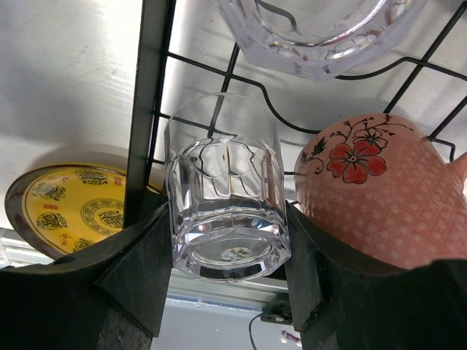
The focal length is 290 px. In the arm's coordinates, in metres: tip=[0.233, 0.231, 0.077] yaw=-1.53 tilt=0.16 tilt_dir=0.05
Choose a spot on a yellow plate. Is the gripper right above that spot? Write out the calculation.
Yellow plate: at (63, 208)
Going straight down, the gripper lands at: (228, 209)
Offset right in the image ~ -0.147 m
Offset up in the image ~ -0.069 m
Image right, in the arm's axes = (cos(yaw), sin(yaw)) = (cos(-1.53), sin(-1.53)) = (0.041, -0.999)
Image up, in the arm's axes = (-sin(yaw), cos(yaw)) = (0.999, 0.041)
Move = offset right * image right + offset up * image up = -0.147 * (0.041, -0.999) + (-0.069) * (0.999, 0.041) = (-0.075, 0.144) m
Goal = tip + move = (0.233, 0.231) + (-0.075, 0.144) = (0.158, 0.375) m
Length of the move = sqrt((-0.075)**2 + 0.144**2) = 0.162 m
Lined up (within 0.02 m)? 0.162 >= 0.02, so no
